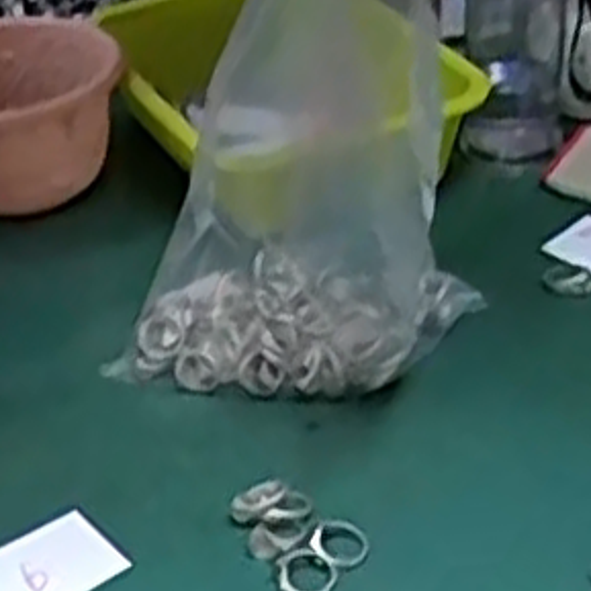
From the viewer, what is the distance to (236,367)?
0.723m

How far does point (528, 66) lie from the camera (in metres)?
0.948

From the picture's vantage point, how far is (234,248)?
2.285 ft

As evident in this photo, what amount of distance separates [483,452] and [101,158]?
35.6 cm

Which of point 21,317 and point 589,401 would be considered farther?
point 21,317

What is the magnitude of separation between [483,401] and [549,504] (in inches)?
3.47

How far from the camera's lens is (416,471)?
661mm

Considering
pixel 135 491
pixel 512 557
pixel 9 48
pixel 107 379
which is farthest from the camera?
pixel 9 48

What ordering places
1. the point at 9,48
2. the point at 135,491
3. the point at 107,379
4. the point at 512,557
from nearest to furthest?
1. the point at 512,557
2. the point at 135,491
3. the point at 107,379
4. the point at 9,48

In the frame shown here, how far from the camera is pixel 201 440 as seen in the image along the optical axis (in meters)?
0.685

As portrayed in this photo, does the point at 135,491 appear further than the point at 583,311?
No

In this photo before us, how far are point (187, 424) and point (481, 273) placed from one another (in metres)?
0.208

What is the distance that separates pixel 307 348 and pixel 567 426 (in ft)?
0.463

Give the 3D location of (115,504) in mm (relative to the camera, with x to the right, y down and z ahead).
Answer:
(-89, 103, 653)

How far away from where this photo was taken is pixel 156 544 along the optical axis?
24.65 inches

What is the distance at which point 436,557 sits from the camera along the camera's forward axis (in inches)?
23.79

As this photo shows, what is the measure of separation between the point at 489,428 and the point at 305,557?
0.141 metres

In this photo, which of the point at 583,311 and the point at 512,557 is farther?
the point at 583,311

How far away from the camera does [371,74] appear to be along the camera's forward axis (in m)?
0.641

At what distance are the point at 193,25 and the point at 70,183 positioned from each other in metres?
0.168

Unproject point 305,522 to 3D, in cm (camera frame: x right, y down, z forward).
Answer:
(0.5, 10.7, 62.2)

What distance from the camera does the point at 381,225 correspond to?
691 millimetres

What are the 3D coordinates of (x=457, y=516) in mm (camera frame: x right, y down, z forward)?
(76, 104, 627)
